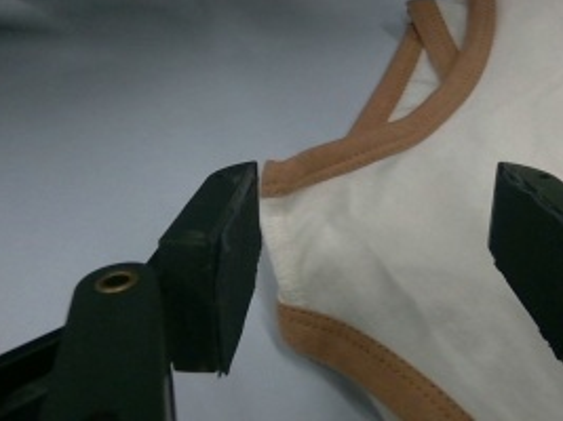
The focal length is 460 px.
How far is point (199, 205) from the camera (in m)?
0.08
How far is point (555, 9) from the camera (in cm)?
20.5
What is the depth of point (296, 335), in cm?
13.3
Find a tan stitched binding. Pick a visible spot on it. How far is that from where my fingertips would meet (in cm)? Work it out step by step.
Where the fingertips would meet: pixel (372, 194), depth ≈ 11.2 cm
Tan stitched binding: pixel (319, 337), depth ≈ 13.3 cm
Forward = object depth − fingertip depth = 13.3 − 11.2 = 2.1 cm
Right of the fingertips ≈ -1.4 cm
Down from the fingertips ≈ 4.3 cm
Total distance = √(forward² + right² + down²) = √(2.1² + (-1.4)² + 4.3²) = 5.0 cm
